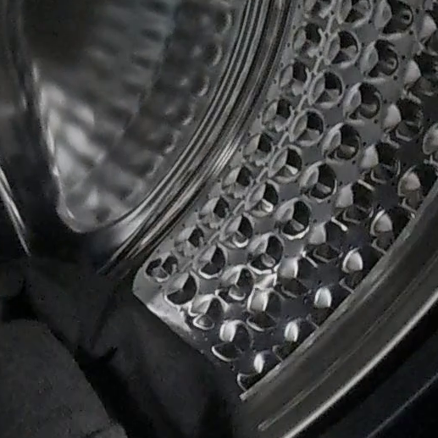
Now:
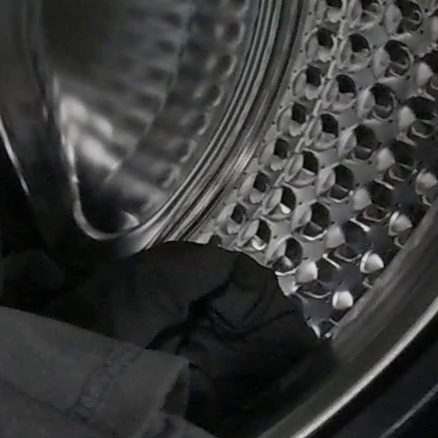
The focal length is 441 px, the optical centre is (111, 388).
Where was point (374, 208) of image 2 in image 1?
[356, 209]
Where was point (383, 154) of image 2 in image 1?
[369, 152]
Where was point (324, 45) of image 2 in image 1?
[312, 39]
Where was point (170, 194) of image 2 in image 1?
[154, 185]
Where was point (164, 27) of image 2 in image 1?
[150, 15]
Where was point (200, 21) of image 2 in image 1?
[186, 10]
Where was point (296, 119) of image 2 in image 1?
[282, 113]
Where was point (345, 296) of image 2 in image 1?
[325, 295]
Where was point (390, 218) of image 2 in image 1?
[374, 218]
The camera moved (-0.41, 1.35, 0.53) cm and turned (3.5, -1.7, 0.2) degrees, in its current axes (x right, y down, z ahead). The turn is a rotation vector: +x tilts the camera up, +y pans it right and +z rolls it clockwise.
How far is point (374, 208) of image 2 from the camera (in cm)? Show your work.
Match in image 1: (356, 209)
Lens distortion: too large to triangulate
Depth ~ 21.6 cm
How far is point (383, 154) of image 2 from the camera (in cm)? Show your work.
Match in image 1: (369, 152)
Lens distortion: too large to triangulate
Depth ~ 21.0 cm
